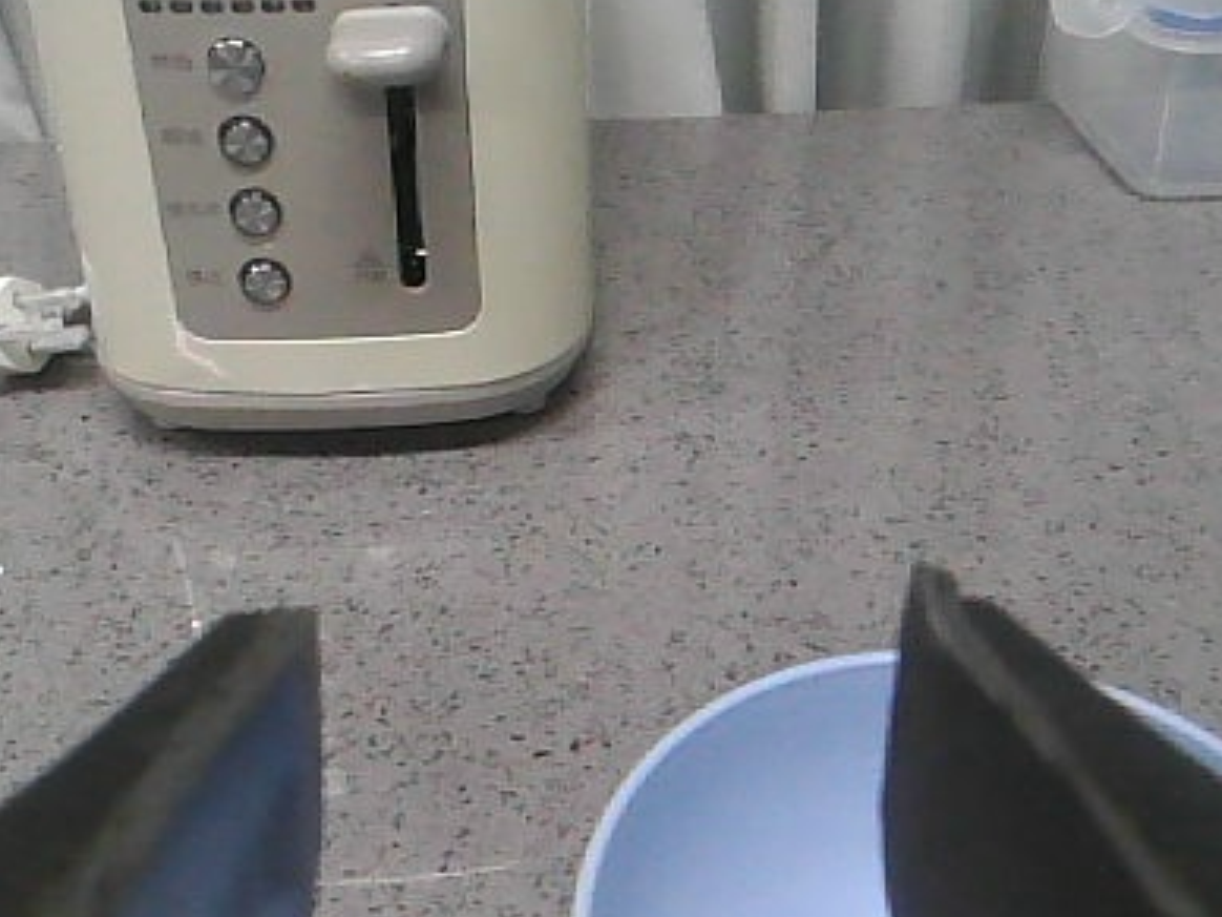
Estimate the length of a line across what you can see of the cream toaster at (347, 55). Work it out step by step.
True size ≈ 14.1 cm
Endpoints: (38, 62), (582, 50)
Size in the image = √((582 − 38)² + (62 − 50)²) = 544 px
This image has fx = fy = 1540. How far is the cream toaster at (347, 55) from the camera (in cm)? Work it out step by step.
Depth = focal length × true size / size in the image = 1540 × 14.1 / 544 = 39.9 cm
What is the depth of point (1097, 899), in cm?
8.3
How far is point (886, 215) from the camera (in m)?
0.593
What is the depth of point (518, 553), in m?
0.420
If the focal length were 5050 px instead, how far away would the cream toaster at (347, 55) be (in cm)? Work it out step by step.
Depth = focal length × true size / size in the image = 5050 × 14.1 / 544 = 130.9 cm
